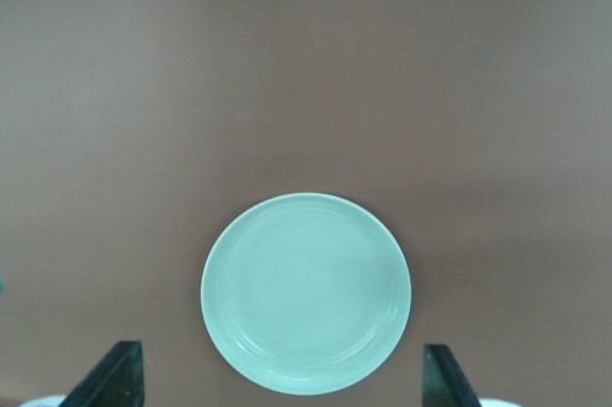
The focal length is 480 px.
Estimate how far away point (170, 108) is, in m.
0.454
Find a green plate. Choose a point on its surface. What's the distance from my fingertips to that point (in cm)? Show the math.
Where the fingertips would meet: pixel (288, 354), depth: about 16.4 cm
Green plate: pixel (307, 293), depth: about 47.2 cm
Forward = object depth - fingertip depth = 47.2 - 16.4 = 30.8 cm
Right of the fingertips: about -0.1 cm
Down from the fingertips: about 5.1 cm
Total distance = sqrt(forward^2 + right^2 + down^2) = sqrt(30.8^2 + (-0.1)^2 + 5.1^2) = 31.2 cm
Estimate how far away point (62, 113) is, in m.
0.454
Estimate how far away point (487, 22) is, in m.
0.447
